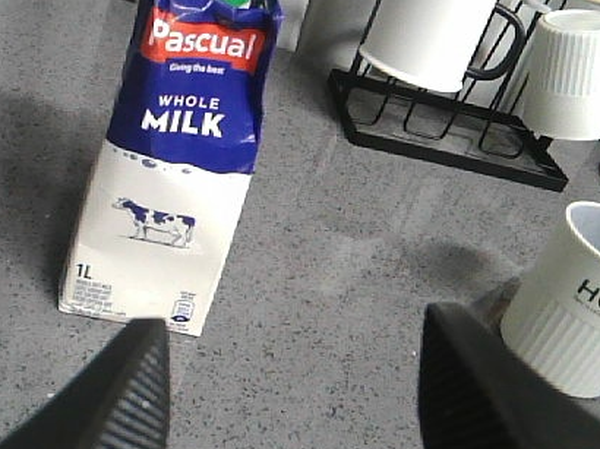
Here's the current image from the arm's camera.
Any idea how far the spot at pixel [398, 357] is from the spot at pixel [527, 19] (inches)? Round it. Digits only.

15

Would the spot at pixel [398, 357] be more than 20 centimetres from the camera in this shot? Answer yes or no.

Yes

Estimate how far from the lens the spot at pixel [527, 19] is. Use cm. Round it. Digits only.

64

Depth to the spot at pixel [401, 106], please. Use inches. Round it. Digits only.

29

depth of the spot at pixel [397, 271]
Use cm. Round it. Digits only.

50

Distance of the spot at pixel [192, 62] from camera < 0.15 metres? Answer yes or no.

No

